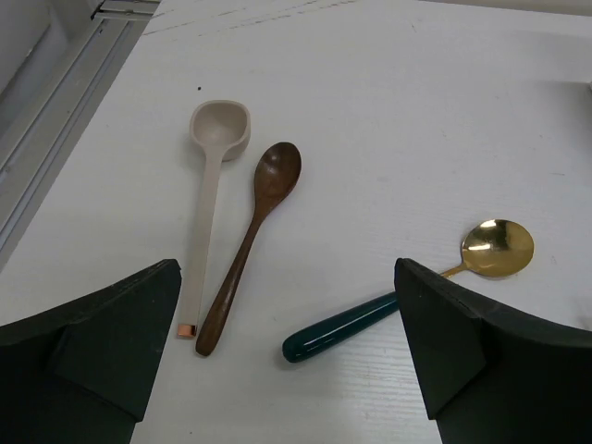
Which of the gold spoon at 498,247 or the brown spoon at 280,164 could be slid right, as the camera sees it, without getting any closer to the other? the gold spoon
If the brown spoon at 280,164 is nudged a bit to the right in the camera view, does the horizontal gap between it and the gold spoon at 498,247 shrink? yes
